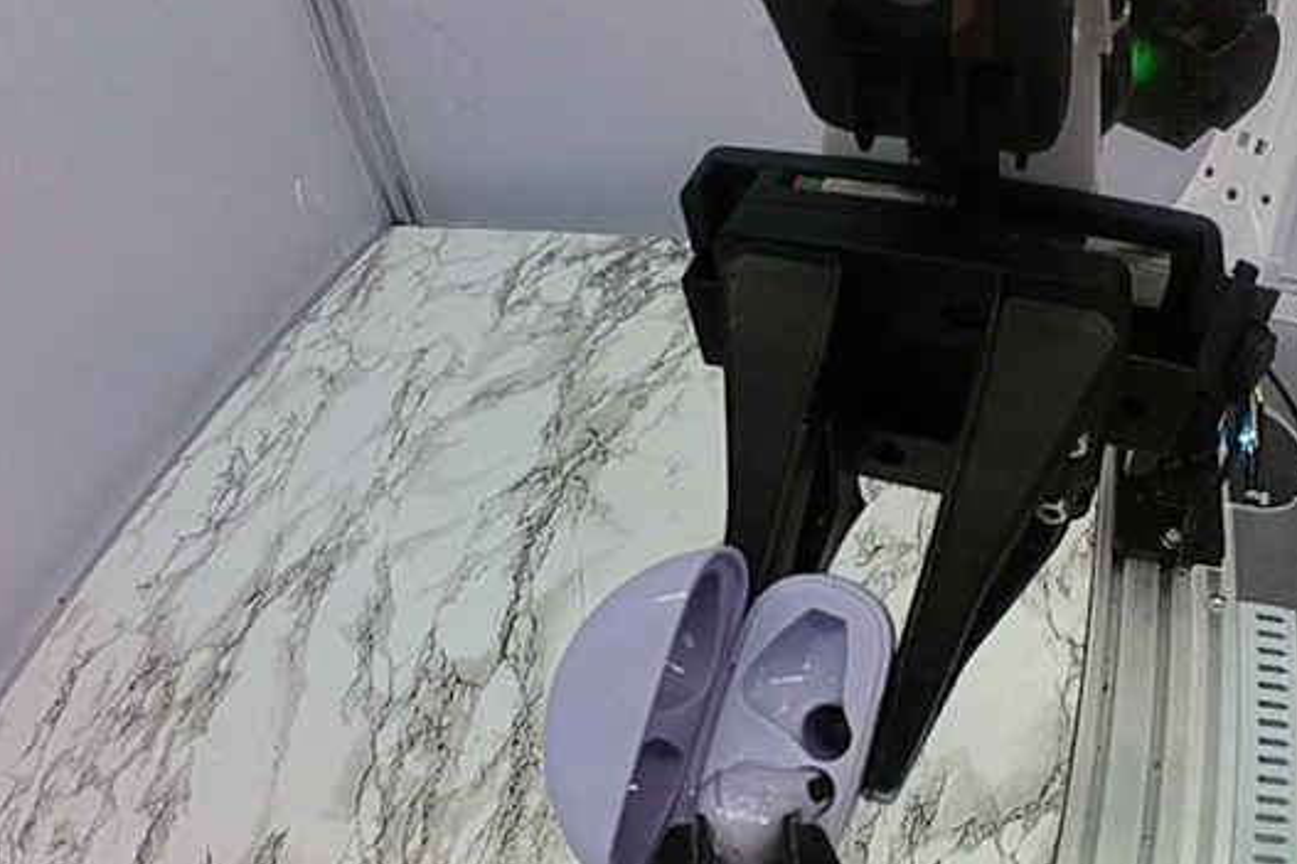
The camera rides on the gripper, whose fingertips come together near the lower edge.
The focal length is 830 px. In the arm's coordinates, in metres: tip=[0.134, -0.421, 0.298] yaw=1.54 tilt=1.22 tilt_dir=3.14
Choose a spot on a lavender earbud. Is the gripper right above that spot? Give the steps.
Lavender earbud: at (751, 818)
Spot straight below the gripper: (746, 860)
Error right in the picture ≈ 0.001 m
Error up in the picture ≈ 0.005 m
Picture right, in the arm's axes = (cos(yaw), sin(yaw)) = (cos(1.54), sin(1.54)) = (0.031, 1.000)
Picture up, in the arm's axes = (-sin(yaw), cos(yaw)) = (-1.000, 0.031)
Move = error right × picture right + error up × picture up = 0.001 × (0.031, 1.000) + 0.005 × (-1.000, 0.031) = (-0.005, 0.001) m
Target = tip + move = (0.134, -0.421) + (-0.005, 0.001) = (0.129, -0.420) m
Distance to move = √((-0.005)² + 0.001²) = 0.005 m
Lined up (within 0.02 m)? 0.005 < 0.02, so yes
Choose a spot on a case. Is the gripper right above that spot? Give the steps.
Case: at (724, 720)
Spot straight below the gripper: (746, 860)
Error right in the picture ≈ -0.003 m
Error up in the picture ≈ 0.020 m
Picture right, in the arm's axes = (cos(yaw), sin(yaw)) = (cos(1.54), sin(1.54)) = (0.031, 1.000)
Picture up, in the arm's axes = (-sin(yaw), cos(yaw)) = (-1.000, 0.031)
Move = error right × picture right + error up × picture up = -0.003 × (0.031, 1.000) + 0.020 × (-1.000, 0.031) = (-0.020, -0.002) m
Target = tip + move = (0.134, -0.421) + (-0.020, -0.002) = (0.114, -0.423) m
Distance to move = √((-0.020)² + (-0.002)²) = 0.02010 m
Lined up (within 0.02 m)? 0.02010 ≥ 0.02, so no
